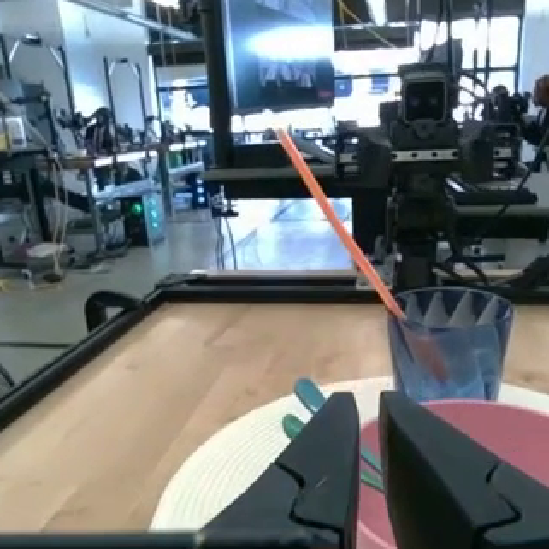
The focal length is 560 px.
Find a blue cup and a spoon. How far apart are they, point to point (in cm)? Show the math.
Blue cup: pixel (452, 332), depth ≈ 35.5 cm
Spoon: pixel (308, 392), depth ≈ 30.7 cm
Offset across the image ≈ 9.7 cm
Depth offset = 35.5 - 30.7 = 4.8 cm
Total distance = √(offset across the image² + depth offset²) = √(9.7² + 4.8²) = 10.8 cm
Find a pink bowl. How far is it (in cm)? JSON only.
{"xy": [543, 445], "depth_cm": 31.5}
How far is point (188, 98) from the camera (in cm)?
537.0
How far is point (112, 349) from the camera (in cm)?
64.8
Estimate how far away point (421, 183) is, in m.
0.57
